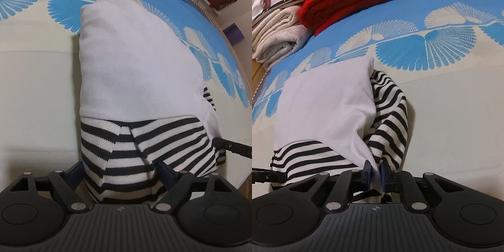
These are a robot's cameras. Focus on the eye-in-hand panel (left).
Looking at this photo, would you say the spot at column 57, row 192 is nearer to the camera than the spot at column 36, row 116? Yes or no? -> Yes.
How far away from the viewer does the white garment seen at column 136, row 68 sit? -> 13.0 cm.
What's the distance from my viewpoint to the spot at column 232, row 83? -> 57.7 cm.
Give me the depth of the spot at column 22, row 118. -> 13.7 cm.
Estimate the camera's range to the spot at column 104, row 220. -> 5.0 cm.
